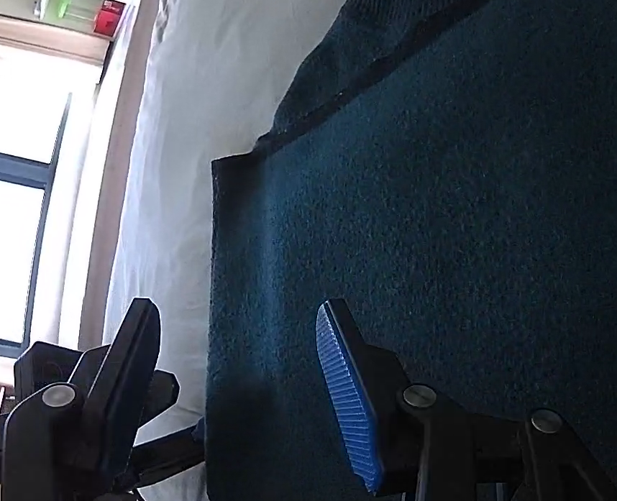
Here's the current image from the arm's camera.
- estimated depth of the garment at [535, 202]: 5.6 inches
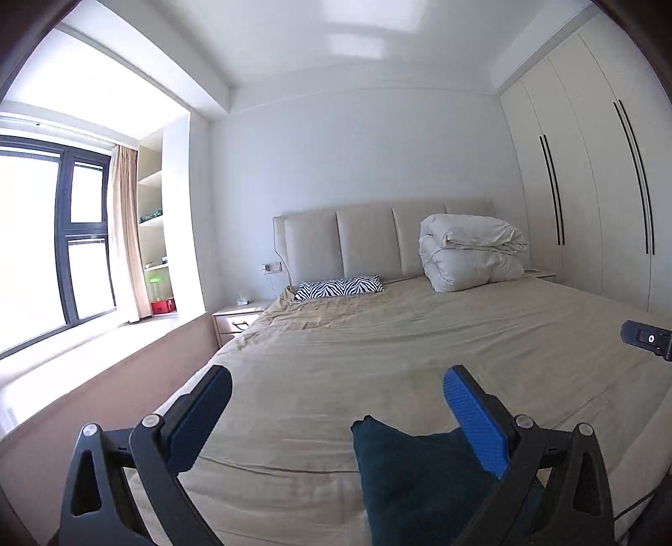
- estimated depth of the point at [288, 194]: 88.6 inches
